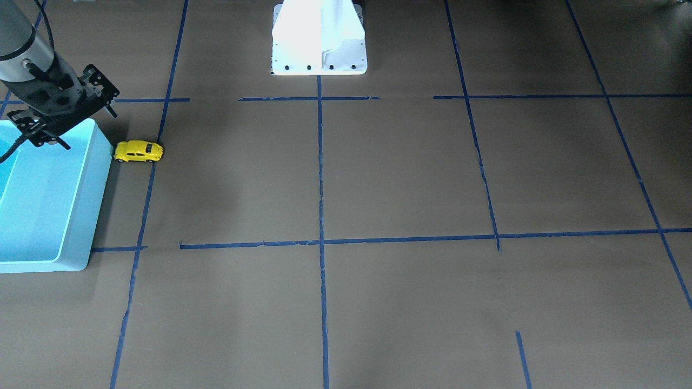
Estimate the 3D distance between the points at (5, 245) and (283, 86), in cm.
71.7
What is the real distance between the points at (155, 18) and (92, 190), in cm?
58.0
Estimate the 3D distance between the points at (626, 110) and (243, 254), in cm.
108.2
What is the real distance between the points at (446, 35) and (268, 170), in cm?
67.5
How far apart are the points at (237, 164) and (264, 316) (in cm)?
37.0
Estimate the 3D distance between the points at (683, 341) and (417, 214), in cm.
60.7
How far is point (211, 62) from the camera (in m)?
1.024
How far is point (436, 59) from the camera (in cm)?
106.9
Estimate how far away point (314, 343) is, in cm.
74.9
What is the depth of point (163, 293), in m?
0.778
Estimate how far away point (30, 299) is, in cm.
75.9
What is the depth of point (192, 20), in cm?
108.8
